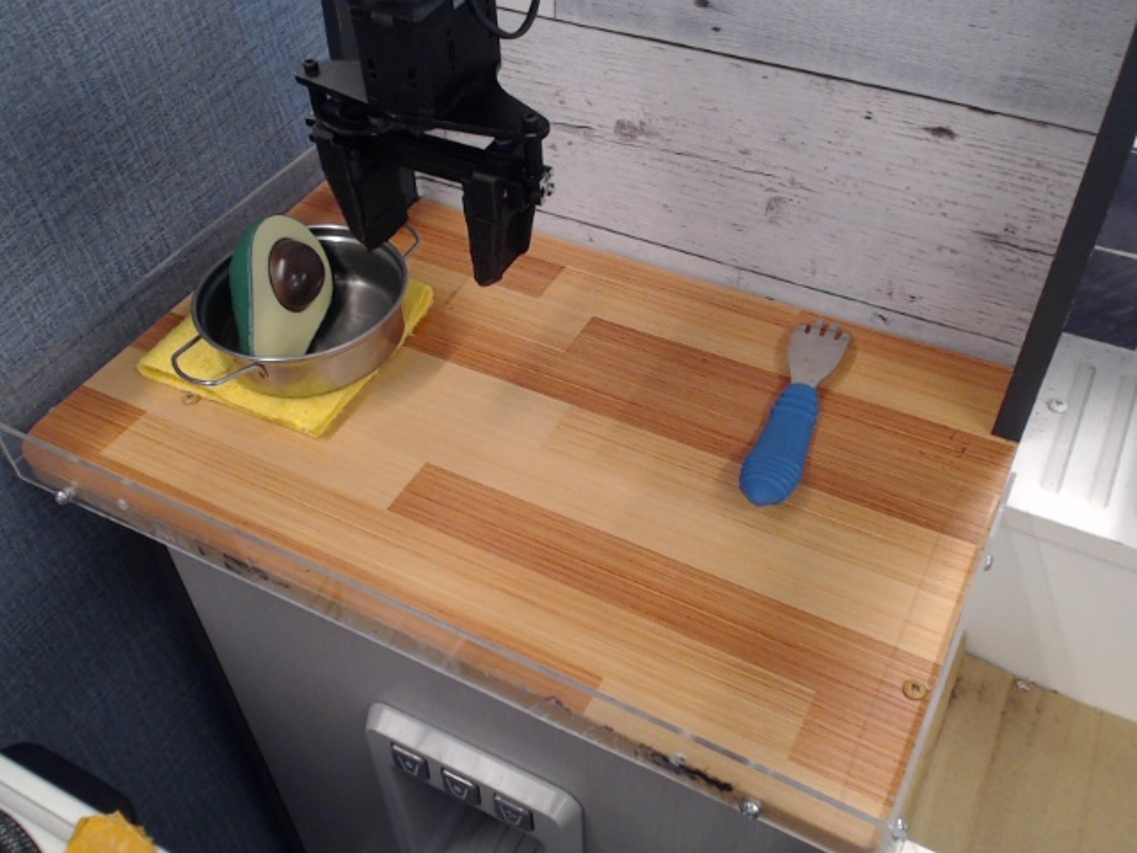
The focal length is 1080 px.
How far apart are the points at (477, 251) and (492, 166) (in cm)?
3.6
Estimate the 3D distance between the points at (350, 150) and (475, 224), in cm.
5.5
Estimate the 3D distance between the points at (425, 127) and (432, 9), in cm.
3.9
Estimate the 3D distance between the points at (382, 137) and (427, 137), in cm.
1.6
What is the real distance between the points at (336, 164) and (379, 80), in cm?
4.5
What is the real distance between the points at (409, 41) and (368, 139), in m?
0.057
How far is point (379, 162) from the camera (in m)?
0.411
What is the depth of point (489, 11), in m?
0.372
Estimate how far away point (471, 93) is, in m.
0.375
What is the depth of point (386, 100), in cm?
36.8
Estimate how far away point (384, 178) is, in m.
0.417
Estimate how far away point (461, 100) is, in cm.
37.2
